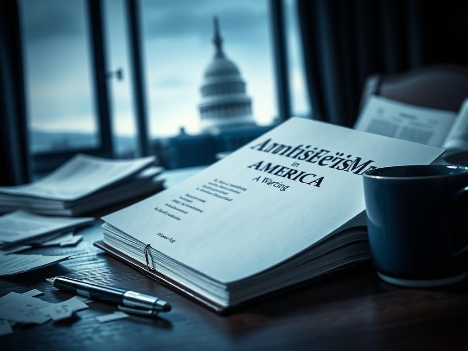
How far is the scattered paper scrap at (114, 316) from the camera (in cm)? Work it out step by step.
Edge pixels: (97, 321), (126, 313)
Physical size ≈ 2.3 cm
Apparent size = sqrt((126 - 97)^2 + (321 - 313)^2) = 30 px
Focal length ≈ 450 px
Depth = focal length * physical size / apparent size = 450 * 2.3 / 30 = 34.5 cm
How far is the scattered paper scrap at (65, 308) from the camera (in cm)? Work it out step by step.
Edge pixels: (47, 315), (85, 303)
Physical size ≈ 3.3 cm
Apparent size = sqrt((85 - 47)^2 + (315 - 303)^2) = 40 px
Depth = focal length * physical size / apparent size = 450 * 3.3 / 40 = 37.1 cm
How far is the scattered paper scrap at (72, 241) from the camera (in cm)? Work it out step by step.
Edge pixels: (61, 247), (82, 236)
Physical size ≈ 3.3 cm
Apparent size = sqrt((82 - 61)^2 + (247 - 236)^2) = 24 px
Depth = focal length * physical size / apparent size = 450 * 3.3 / 24 = 61.9 cm
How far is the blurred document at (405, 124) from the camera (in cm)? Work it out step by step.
Edge pixels: (361, 110), (450, 130)
Physical size ≈ 30.6 cm
Apparent size = sqrt((450 - 361)^2 + (130 - 110)^2) = 91 px
Depth = focal length * physical size / apparent size = 450 * 30.6 / 91 = 151.3 cm
